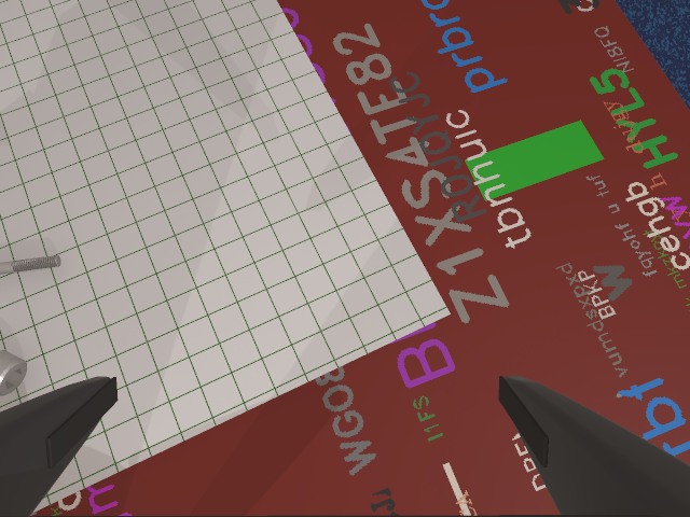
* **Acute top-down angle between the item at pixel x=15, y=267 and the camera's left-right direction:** 8 degrees
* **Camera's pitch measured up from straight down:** 20 degrees
